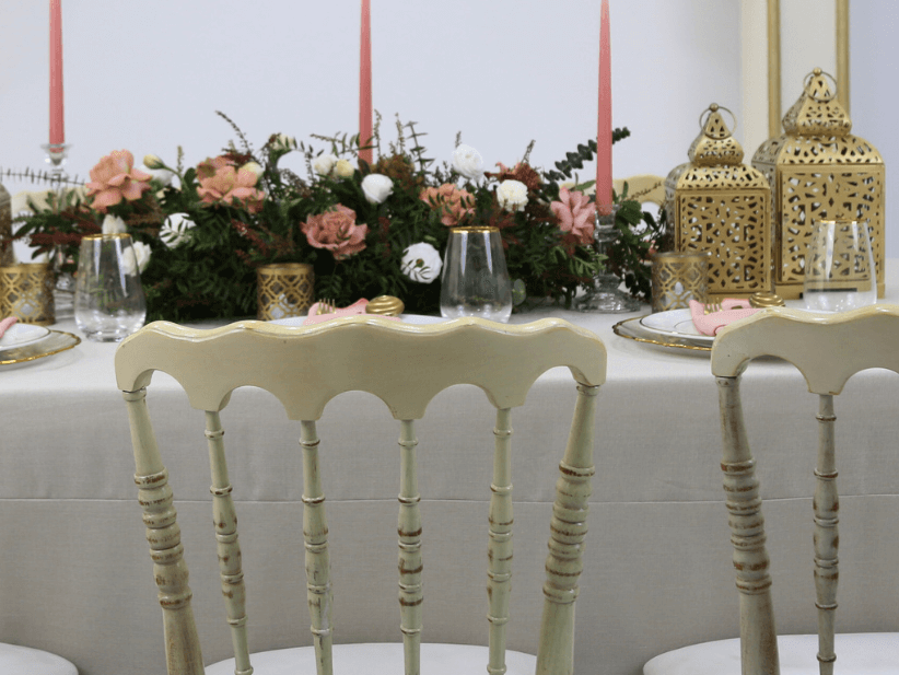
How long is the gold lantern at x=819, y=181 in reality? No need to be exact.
0.3 meters.
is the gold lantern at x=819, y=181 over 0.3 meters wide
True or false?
False.
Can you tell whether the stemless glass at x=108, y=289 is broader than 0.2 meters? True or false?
False.
